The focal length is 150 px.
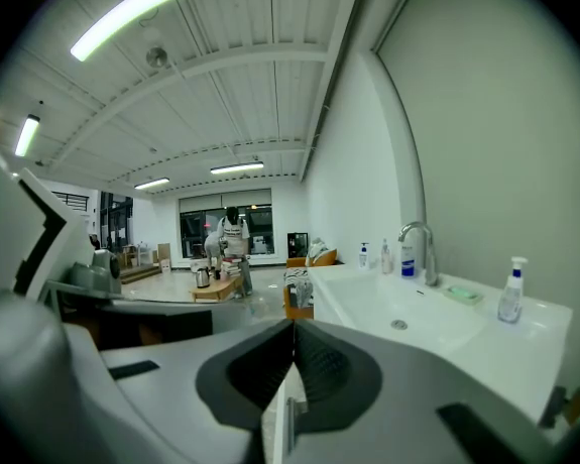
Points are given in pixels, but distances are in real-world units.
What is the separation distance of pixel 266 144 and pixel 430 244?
3.127m

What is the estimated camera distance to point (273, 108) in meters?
1.949

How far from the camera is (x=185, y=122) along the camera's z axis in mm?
1894

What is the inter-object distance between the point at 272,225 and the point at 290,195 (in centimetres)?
97.9

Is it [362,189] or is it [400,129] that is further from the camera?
[362,189]

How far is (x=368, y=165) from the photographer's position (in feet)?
3.357

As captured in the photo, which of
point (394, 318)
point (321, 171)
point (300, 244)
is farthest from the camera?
point (300, 244)

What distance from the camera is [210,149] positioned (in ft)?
9.260

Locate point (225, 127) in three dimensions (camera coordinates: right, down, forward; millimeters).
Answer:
(-1096, -1777, 2249)

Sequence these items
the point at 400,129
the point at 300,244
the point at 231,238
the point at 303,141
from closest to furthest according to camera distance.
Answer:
the point at 400,129 → the point at 231,238 → the point at 303,141 → the point at 300,244

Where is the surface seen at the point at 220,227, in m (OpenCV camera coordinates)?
(-1.036, -0.075, 2.182)

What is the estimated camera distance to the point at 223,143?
2.702m

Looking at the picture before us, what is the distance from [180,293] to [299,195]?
371.9cm

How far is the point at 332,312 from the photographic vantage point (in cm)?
41.0

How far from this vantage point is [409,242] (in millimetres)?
560

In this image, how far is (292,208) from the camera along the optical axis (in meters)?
4.270

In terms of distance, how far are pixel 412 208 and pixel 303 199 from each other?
3.653 m

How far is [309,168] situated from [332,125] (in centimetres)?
194.8

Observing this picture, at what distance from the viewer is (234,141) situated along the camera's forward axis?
2.698 m

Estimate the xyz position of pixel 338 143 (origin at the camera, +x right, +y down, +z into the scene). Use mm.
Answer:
(547, -1027, 1599)

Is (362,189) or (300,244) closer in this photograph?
(362,189)

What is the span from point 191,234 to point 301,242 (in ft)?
11.201
